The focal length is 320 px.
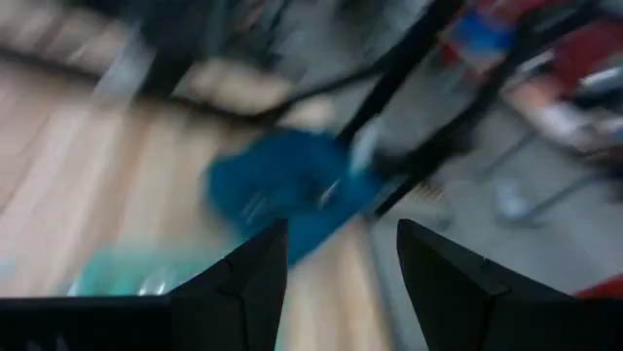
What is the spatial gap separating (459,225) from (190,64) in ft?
7.091

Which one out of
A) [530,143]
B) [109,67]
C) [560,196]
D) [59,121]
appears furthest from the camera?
[530,143]

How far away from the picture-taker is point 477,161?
304.7cm

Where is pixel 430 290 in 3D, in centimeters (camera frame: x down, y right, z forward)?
(2.9, 3.0, 8.2)

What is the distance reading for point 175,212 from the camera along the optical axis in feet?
1.368

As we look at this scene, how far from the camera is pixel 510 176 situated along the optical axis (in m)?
3.012

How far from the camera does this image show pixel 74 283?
30.4 centimetres

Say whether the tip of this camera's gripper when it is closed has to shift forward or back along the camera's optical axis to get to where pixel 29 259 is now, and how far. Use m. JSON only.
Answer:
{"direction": "forward", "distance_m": 0.203}

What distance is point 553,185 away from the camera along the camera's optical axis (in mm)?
3027

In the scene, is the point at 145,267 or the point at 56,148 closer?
the point at 145,267

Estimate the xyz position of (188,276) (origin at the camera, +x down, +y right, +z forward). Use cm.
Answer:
(11.2, -14.5, 35.9)

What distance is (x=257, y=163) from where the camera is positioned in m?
0.509

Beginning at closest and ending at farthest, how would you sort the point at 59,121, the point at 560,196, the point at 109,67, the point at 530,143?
the point at 59,121
the point at 109,67
the point at 560,196
the point at 530,143

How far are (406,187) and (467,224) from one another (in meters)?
1.740

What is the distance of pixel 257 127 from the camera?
60.2cm

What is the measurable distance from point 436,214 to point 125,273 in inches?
83.54

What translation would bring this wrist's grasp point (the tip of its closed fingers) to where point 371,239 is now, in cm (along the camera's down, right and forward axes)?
(8.8, 9.0, 44.9)

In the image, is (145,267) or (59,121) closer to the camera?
(145,267)

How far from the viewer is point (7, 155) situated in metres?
0.365

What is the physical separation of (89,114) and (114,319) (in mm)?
526

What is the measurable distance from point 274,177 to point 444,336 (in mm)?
471

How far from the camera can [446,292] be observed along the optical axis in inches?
2.91

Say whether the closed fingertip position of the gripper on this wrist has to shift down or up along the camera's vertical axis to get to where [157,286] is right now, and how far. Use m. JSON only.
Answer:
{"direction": "down", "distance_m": 0.096}

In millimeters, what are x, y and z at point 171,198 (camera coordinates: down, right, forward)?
(27, -194, 427)

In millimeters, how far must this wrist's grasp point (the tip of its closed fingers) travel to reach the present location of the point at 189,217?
360

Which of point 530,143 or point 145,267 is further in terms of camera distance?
point 530,143

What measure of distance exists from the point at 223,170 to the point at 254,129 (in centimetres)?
17.9
